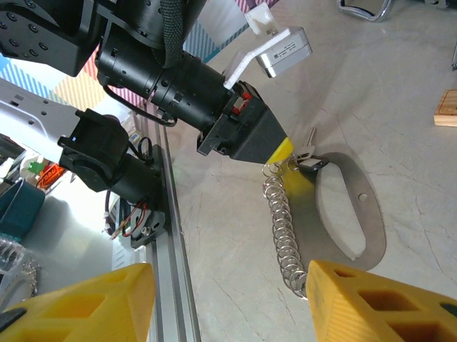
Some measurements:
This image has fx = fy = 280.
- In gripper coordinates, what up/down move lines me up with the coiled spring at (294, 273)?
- Down: 11.8 cm
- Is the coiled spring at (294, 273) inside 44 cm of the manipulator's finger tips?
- Yes
